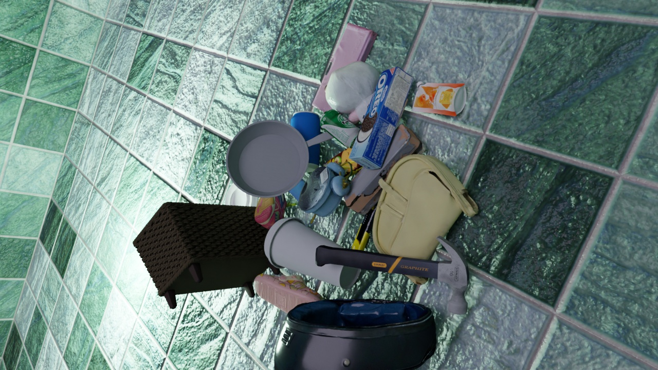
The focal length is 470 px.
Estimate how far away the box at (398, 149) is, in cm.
104.5
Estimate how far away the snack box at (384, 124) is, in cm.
103.5
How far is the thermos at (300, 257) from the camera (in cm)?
111.4
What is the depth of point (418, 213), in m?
0.912
